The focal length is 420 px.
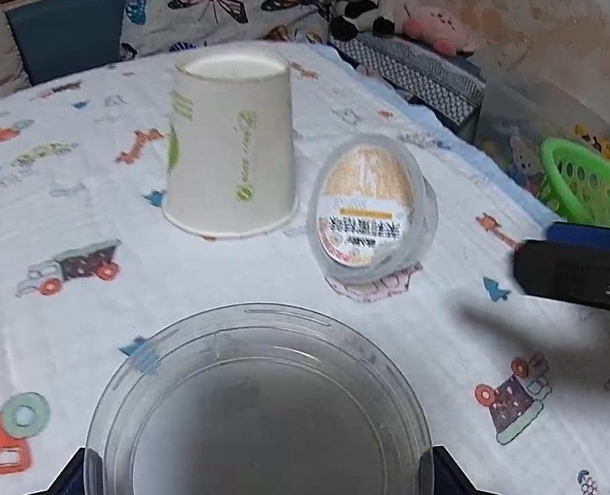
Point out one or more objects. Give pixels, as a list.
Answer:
- clear plastic bowl (260, 474)

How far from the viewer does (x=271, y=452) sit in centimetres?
10.7

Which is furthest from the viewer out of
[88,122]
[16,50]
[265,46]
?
[16,50]

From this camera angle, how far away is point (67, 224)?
0.688ft

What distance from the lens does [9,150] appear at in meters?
0.272

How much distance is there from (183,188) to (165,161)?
7.3 centimetres

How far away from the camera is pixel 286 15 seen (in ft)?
3.554

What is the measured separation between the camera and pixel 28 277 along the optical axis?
178 mm

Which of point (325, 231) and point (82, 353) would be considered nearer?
point (82, 353)

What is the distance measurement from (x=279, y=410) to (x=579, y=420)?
0.512 ft

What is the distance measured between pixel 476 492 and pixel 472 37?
4.314ft

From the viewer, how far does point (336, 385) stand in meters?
0.118

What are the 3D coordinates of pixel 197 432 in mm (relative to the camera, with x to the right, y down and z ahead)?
(-30, 52, 107)

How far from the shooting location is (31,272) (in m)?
0.181

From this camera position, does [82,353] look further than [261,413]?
Yes

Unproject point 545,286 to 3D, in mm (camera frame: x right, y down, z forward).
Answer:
(80, 9, 123)

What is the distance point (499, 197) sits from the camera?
0.291 m

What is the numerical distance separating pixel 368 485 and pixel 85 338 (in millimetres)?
128
